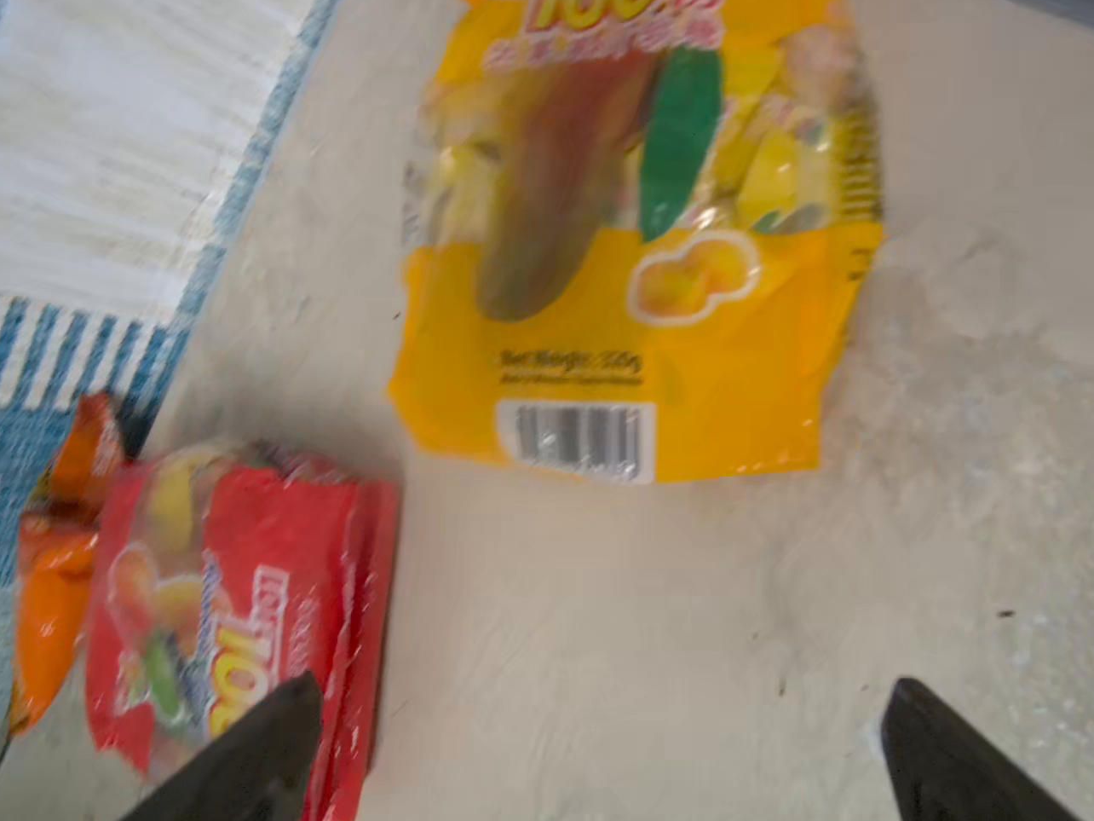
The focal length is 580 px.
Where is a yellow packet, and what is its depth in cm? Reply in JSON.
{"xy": [647, 172], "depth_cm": 15.8}
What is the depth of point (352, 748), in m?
0.235
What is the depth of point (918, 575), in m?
0.163
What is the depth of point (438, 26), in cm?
27.4
